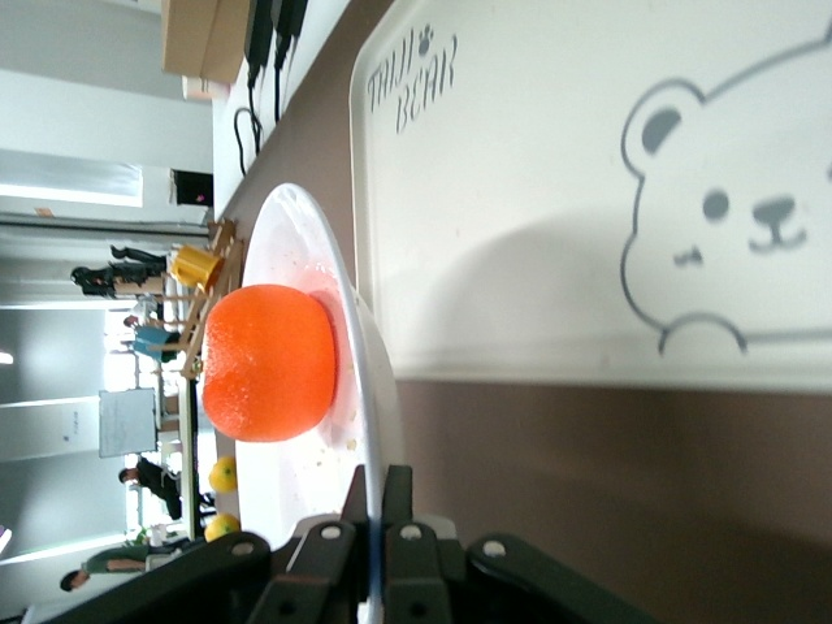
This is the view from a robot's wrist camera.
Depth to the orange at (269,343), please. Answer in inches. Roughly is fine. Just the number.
8
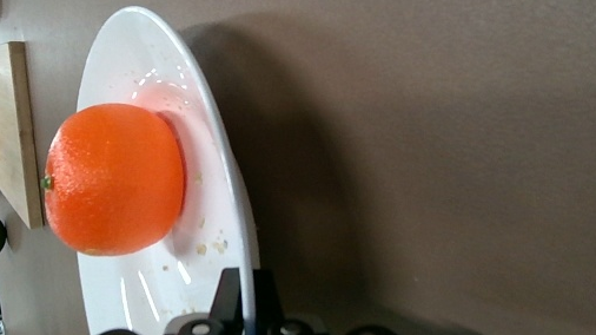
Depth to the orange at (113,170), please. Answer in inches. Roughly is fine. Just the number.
8
